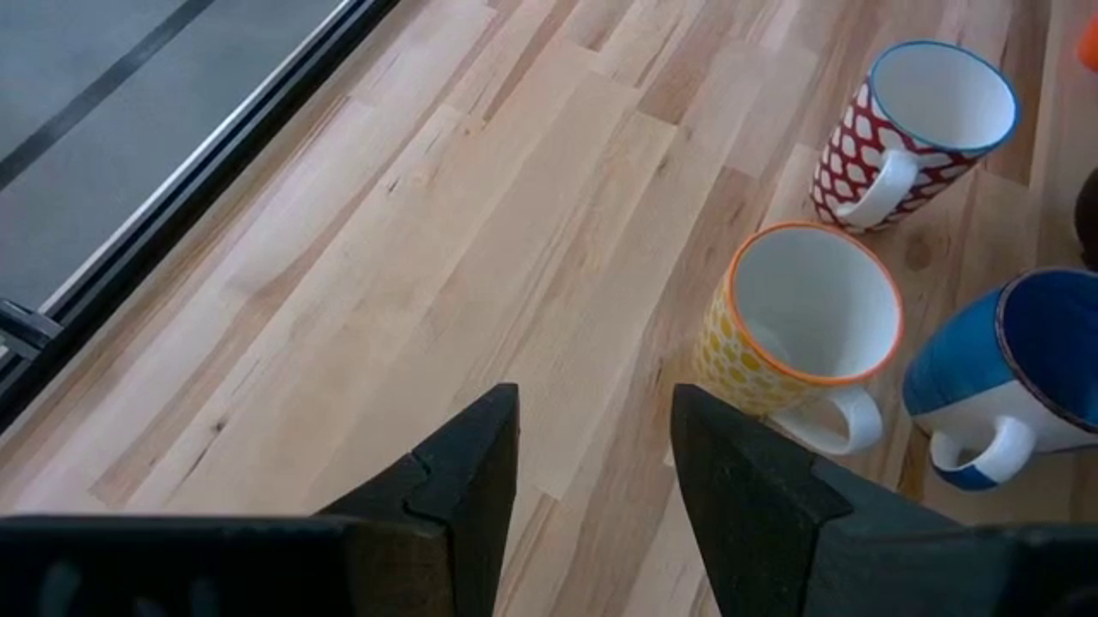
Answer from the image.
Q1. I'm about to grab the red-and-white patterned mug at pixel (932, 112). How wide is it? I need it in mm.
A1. 79 mm.

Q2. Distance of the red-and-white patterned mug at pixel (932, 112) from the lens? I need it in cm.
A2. 33.7 cm.

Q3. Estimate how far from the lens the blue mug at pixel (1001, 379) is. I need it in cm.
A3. 26.6 cm.

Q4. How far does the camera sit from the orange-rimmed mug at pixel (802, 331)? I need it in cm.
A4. 33.6 cm.

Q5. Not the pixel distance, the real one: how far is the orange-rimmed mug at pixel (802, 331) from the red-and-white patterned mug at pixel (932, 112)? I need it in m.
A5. 0.158 m.

